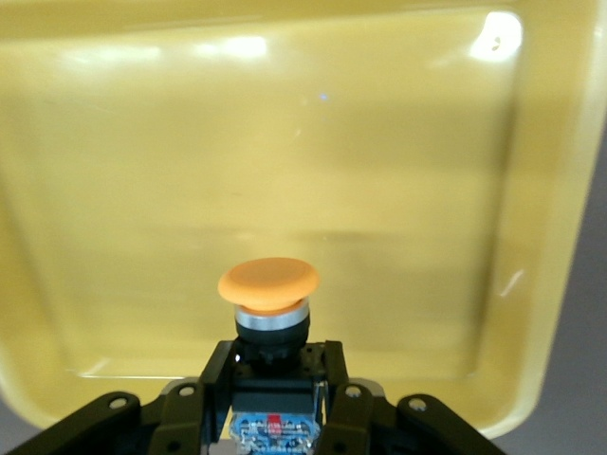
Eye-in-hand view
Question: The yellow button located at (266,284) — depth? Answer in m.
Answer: Around 0.141 meters

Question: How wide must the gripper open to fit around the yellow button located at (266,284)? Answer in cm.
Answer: Around 3.9 centimeters

